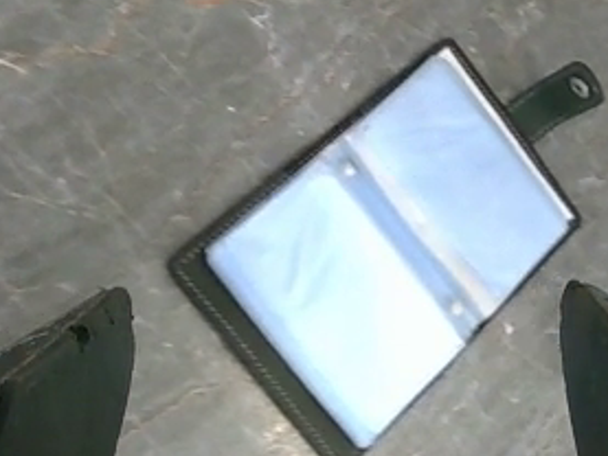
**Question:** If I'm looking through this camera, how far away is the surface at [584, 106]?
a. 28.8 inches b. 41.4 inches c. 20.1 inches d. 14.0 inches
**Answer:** d

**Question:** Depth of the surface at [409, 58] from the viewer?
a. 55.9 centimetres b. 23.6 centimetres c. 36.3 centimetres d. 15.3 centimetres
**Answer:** c

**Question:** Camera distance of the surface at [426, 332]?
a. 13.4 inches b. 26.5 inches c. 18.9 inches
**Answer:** a

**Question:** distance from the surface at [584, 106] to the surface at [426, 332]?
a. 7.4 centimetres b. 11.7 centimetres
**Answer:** b

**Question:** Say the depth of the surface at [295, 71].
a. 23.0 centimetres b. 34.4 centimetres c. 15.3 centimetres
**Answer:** b

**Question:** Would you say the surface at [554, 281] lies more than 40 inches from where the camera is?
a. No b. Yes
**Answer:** a

